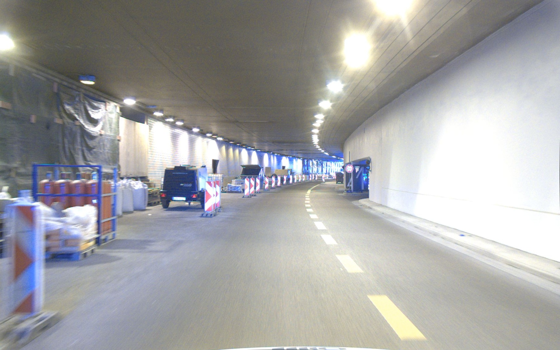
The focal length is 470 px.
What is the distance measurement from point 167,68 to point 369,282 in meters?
9.58

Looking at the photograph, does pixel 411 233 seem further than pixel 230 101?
No

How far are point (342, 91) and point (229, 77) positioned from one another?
459cm

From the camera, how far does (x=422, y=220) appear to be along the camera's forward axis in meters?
14.6

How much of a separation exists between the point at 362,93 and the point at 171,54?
8.18 m

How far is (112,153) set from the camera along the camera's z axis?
19588 millimetres

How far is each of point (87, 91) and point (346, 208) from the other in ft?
37.7

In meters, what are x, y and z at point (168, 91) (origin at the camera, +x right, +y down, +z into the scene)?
(-4.38, -2.91, 17.74)

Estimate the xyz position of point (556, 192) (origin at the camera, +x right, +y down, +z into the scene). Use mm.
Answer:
(4628, 330, 8028)

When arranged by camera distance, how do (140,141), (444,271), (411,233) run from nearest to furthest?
(444,271), (411,233), (140,141)

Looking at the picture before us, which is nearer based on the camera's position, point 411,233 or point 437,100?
point 411,233

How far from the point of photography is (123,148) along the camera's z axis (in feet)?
68.1

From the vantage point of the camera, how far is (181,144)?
3116cm

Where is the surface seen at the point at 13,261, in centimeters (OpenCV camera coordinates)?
(-250, 79, 435)

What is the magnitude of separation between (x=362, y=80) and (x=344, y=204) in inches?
395

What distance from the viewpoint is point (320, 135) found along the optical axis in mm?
37526

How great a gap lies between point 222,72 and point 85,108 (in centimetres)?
590

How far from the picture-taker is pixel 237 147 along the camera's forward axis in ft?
172

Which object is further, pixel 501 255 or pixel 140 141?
pixel 140 141

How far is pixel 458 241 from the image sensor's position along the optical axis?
10.7m

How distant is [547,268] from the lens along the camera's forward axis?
7264 mm

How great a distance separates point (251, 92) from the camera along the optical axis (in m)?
18.3

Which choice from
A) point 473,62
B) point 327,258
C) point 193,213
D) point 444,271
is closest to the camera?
point 444,271
